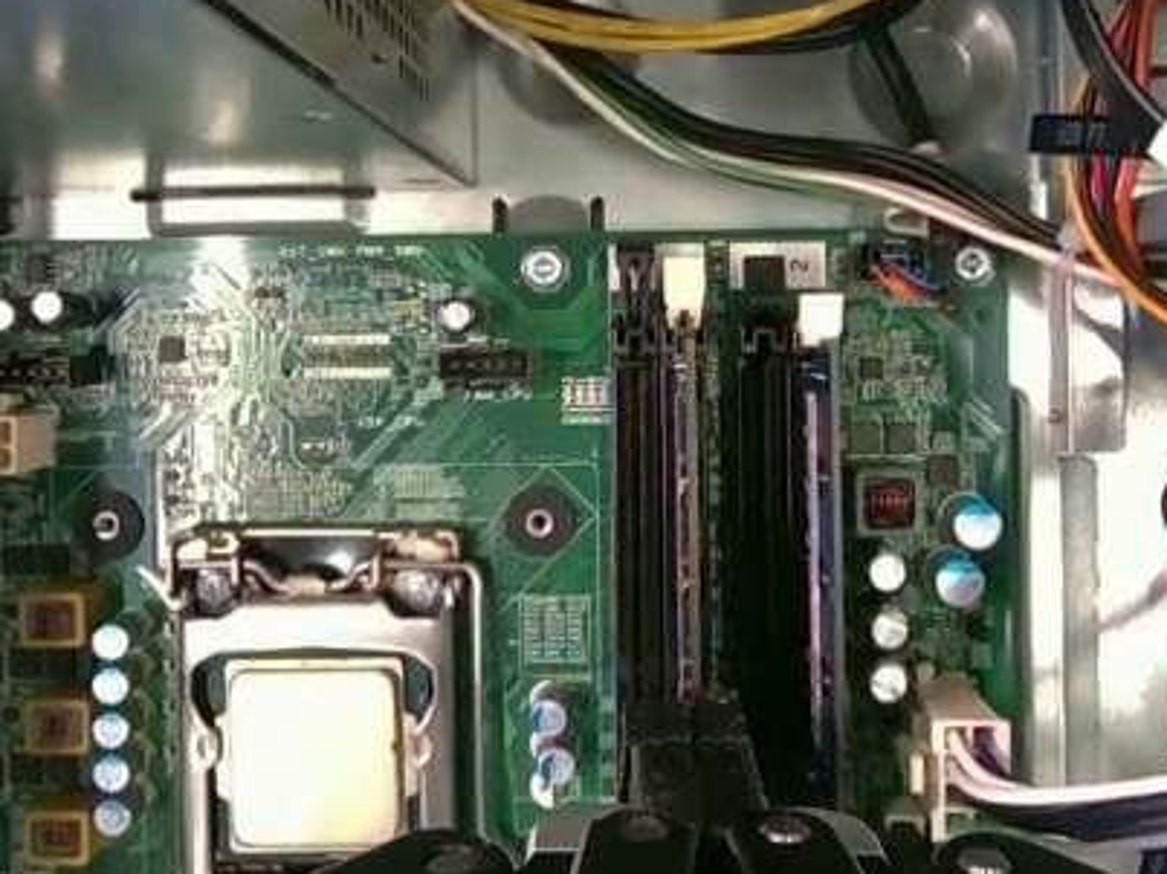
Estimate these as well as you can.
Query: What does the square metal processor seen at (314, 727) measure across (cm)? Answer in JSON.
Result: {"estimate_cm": 3.0}
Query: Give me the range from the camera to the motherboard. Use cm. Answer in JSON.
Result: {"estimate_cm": 19.6}
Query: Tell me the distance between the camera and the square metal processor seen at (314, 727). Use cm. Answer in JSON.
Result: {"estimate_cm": 19.0}
